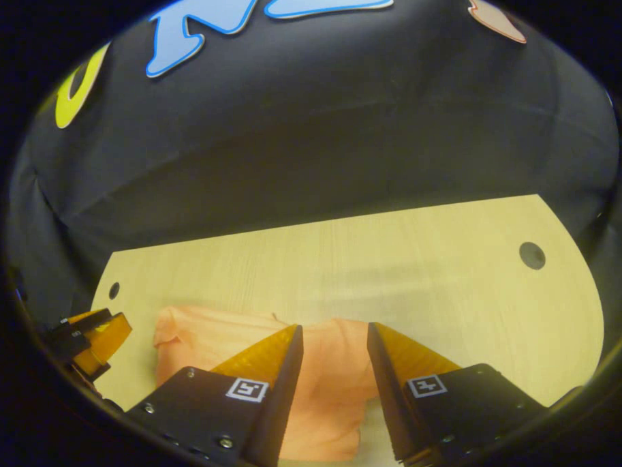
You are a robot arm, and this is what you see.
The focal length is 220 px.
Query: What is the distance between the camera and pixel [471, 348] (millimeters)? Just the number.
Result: 157
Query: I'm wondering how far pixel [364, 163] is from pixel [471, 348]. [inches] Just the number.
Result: 11.8
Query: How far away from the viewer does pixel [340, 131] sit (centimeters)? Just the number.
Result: 24.7
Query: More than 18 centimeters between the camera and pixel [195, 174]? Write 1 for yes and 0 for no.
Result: 1
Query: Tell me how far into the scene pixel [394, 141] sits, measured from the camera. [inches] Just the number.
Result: 9.8
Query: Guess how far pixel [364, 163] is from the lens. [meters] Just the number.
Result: 0.281
